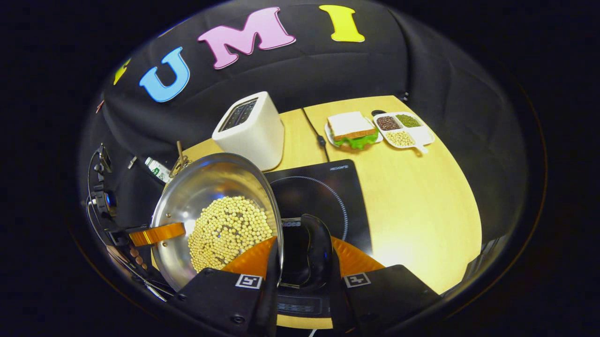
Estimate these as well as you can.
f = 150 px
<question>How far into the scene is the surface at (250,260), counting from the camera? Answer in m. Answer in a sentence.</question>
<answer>The distance from the camera to the surface at (250,260) is 0.087 m.</answer>
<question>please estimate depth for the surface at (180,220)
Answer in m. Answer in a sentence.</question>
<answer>The estimated depth of the surface at (180,220) from the camera is 0.206 m.</answer>
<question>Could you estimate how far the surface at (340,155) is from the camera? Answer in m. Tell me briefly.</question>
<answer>The camera depth at the surface at (340,155) is 0.352 m.</answer>
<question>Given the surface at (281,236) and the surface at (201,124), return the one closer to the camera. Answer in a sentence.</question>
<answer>Checking the surface at (281,236) against the surface at (201,124), the one with less depth is the surface at (281,236).</answer>
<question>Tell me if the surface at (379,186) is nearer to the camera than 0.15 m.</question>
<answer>no</answer>
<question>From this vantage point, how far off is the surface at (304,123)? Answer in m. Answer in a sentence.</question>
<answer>Seen from the camera, the surface at (304,123) lies at a depth of 0.479 m.</answer>
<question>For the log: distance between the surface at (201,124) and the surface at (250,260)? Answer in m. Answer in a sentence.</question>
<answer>A straight line from the surface at (201,124) to the surface at (250,260) would be 0.813 m long.</answer>
